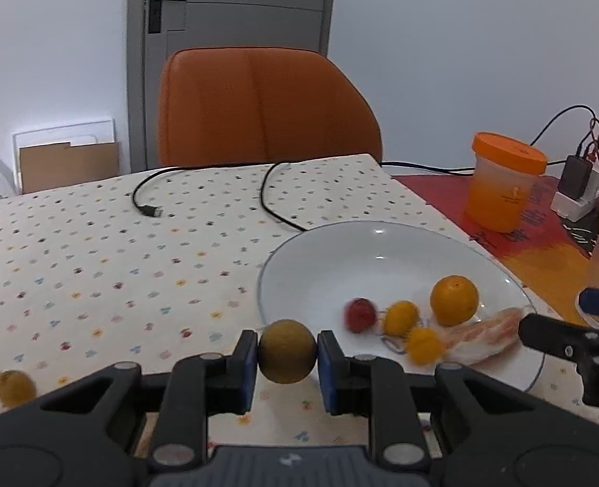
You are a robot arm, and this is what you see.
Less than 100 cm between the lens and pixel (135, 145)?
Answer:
no
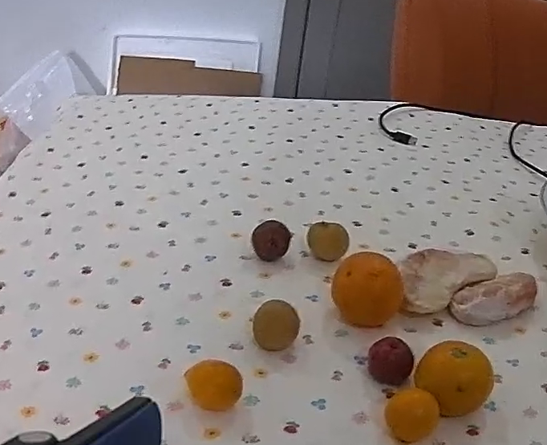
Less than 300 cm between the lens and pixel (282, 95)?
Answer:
yes
